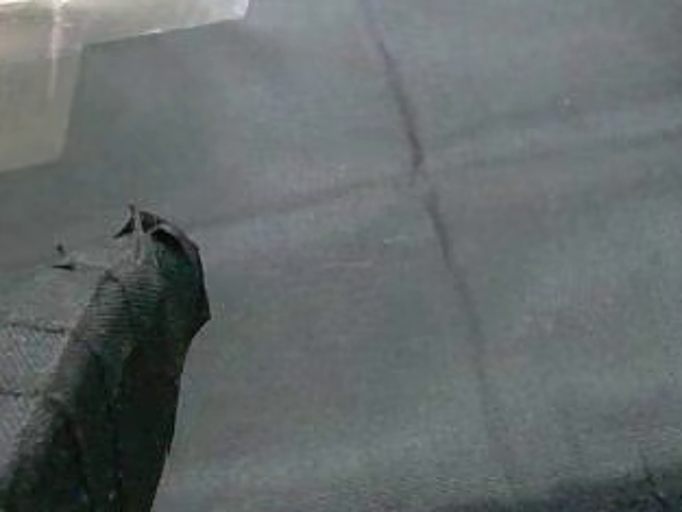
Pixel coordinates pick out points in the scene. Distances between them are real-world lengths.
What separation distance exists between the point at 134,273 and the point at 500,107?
0.141 meters

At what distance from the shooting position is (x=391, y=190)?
197mm

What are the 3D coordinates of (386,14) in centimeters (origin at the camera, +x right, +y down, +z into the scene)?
(1.3, -6.6, 23.9)

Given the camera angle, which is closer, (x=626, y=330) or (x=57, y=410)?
(x=57, y=410)

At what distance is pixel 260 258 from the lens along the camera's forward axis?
190 mm

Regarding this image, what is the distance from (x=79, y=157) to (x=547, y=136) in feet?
0.370

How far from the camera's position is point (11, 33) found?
258 millimetres

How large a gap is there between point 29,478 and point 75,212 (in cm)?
15.0

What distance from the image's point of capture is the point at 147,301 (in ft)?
0.279

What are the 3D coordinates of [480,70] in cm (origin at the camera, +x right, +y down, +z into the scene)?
(3.5, -4.6, 21.8)

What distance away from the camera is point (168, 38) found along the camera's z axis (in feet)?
0.807

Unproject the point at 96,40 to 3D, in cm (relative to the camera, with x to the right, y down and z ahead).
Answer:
(-6.9, -6.1, 25.0)

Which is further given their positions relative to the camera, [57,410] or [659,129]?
[659,129]

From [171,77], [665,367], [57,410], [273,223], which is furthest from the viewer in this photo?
[171,77]

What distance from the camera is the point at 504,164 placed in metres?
0.197

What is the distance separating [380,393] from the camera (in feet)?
0.542

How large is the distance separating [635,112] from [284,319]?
9.4 centimetres

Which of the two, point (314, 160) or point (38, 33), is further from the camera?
point (38, 33)

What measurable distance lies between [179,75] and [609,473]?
0.148 meters

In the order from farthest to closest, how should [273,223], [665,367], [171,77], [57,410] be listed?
[171,77] > [273,223] > [665,367] > [57,410]

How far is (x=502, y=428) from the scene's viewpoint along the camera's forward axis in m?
0.157

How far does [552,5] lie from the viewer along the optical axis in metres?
0.231

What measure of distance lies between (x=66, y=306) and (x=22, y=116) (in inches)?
6.71
